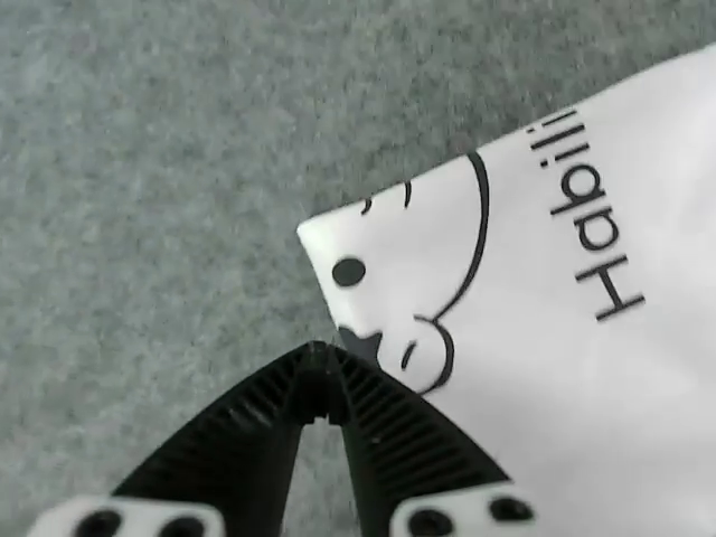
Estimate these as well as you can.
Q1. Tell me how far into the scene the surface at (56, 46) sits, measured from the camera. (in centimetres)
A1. Approx. 18 cm

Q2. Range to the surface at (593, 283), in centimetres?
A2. Approx. 18 cm

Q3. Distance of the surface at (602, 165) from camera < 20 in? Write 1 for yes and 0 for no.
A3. 1

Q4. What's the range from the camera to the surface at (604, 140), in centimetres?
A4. Approx. 18 cm

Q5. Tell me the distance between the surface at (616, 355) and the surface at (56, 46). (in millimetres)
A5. Approx. 225 mm

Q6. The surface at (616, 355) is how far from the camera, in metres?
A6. Approx. 0.17 m

